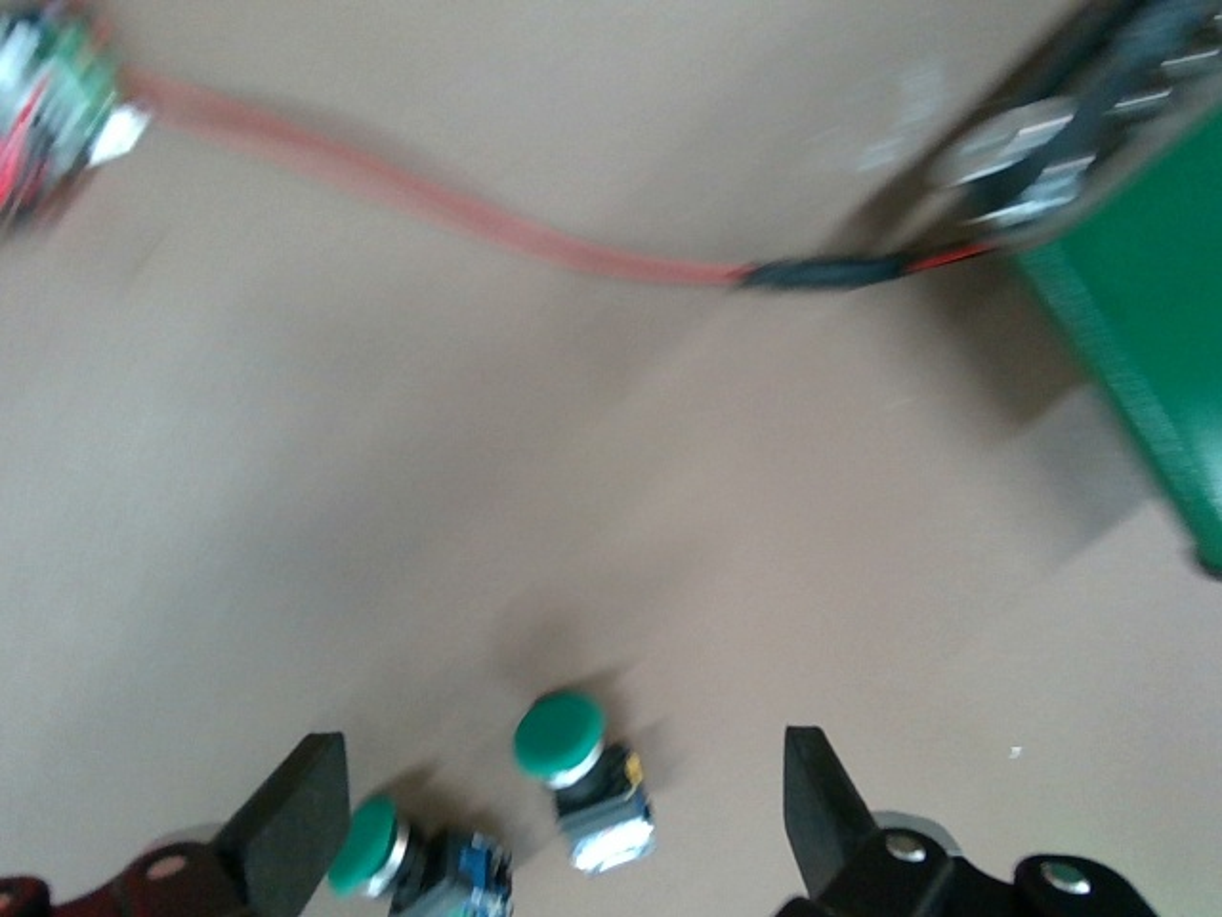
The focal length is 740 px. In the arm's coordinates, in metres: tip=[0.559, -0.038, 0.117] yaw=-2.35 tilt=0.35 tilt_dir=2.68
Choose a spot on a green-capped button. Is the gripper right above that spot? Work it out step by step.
Green-capped button: at (562, 730)
Going straight down, the gripper lands at: (549, 497)
Offset right in the image ~ -0.001 m
Offset up in the image ~ -0.095 m
Image right, in the arm's axes = (cos(yaw), sin(yaw)) = (cos(-2.35), sin(-2.35)) = (-0.703, -0.711)
Image up, in the arm's axes = (-sin(yaw), cos(yaw)) = (0.711, -0.703)
Move = offset right * image right + offset up * image up = -0.001 * (-0.703, -0.711) + (-0.095) * (0.711, -0.703) = (-0.067, 0.067) m
New position = tip + move = (0.559, -0.038) + (-0.067, 0.067) = (0.492, 0.029) m
Length of the move = sqrt((-0.067)**2 + 0.067**2) = 0.095 m
Lined up (within 0.02 m)? 0.095 >= 0.02, so no
